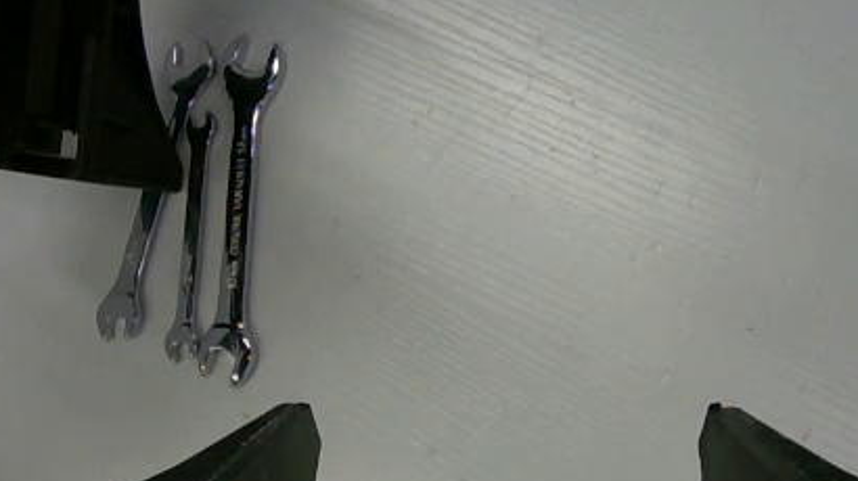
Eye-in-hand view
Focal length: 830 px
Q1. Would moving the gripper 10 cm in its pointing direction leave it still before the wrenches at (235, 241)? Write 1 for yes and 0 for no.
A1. 1

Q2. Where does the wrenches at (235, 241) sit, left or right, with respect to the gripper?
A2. left

